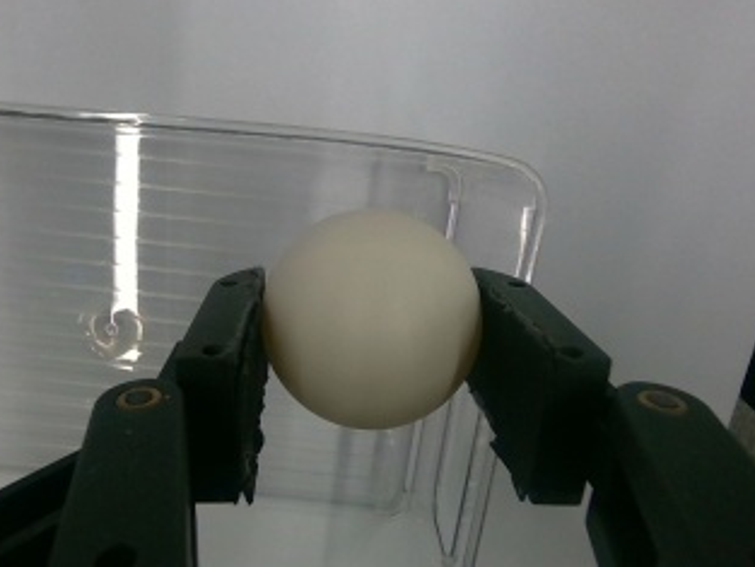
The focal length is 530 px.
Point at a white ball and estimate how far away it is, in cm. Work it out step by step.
Location: (372, 297)
Edge pixels: (264, 319), (478, 319)
Size in pixels = 478 - 264 = 214 px
Actual size ~ 3.3 cm
Distance from the camera = focal length * actual size / size in pixels = 530 * 3.3 / 214 = 8.2 cm
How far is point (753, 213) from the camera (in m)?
0.197
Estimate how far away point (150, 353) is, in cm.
21.6
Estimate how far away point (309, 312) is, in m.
0.078
